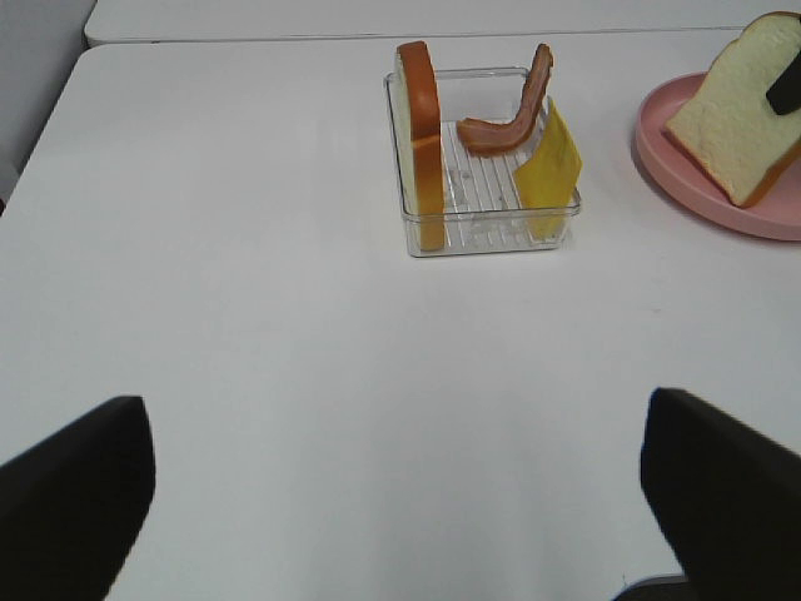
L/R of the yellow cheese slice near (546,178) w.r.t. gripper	right
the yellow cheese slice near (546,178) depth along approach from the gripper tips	39.0 cm
